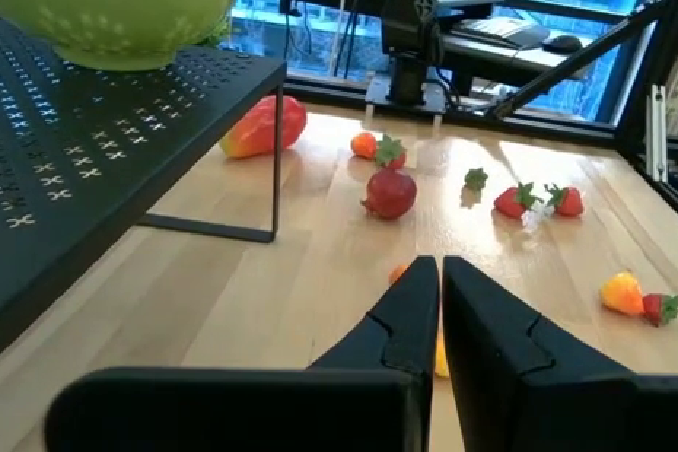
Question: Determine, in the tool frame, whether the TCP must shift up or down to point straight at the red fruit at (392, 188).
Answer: down

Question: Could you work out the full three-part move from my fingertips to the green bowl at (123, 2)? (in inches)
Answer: 5.1 inches left; 2.6 inches up; 5.0 inches forward

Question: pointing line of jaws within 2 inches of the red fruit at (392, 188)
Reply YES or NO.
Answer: NO

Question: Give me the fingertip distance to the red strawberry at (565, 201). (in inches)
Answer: 17.6 inches

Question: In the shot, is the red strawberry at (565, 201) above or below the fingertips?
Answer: above

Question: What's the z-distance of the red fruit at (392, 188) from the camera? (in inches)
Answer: 17.7 inches

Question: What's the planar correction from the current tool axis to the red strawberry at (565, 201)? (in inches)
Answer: 7.0 inches right; 5.1 inches down

